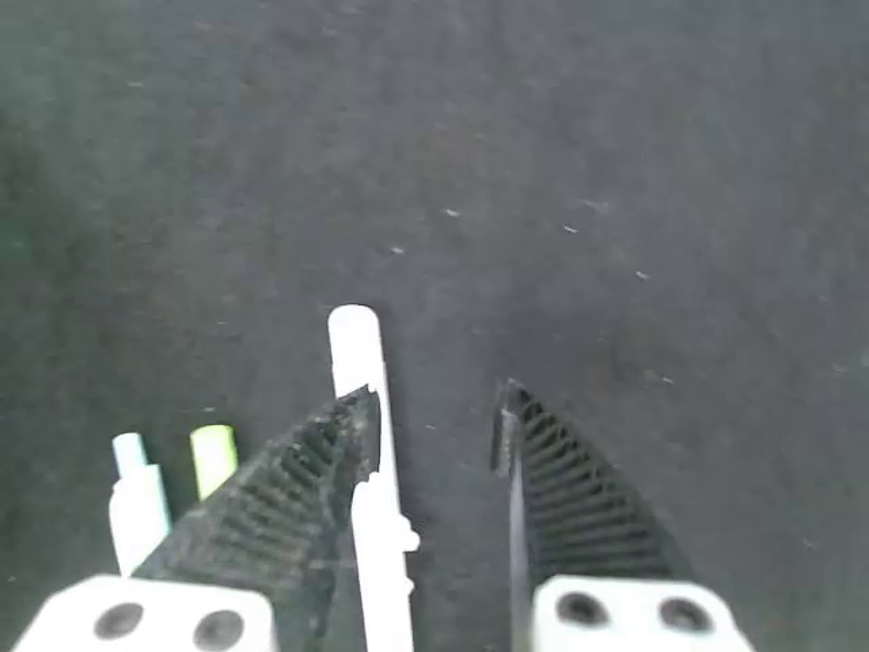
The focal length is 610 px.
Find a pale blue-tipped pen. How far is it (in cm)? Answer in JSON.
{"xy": [131, 481], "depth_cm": 16.8}
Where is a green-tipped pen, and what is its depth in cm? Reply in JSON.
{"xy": [212, 455], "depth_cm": 16.9}
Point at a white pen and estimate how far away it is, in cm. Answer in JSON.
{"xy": [357, 352], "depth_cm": 16.4}
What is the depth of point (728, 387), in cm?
18.1
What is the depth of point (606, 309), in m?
0.172
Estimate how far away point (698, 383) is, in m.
0.180
